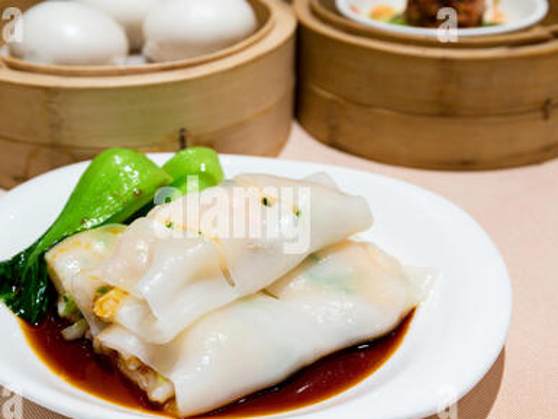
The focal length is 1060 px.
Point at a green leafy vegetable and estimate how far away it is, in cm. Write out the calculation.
Location: (80, 213)
Endpoints: (2, 300), (145, 157)
Span in the image = √((145 − 2)² + (300 − 157)²) = 202 px
Physical span ≈ 8.9 cm
Depth = focal length × physical span ÷ span in the image = 1060 × 8.9 ÷ 202 = 46.7 cm
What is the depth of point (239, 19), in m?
0.583
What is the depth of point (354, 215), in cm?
44.4
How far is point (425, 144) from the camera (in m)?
0.583
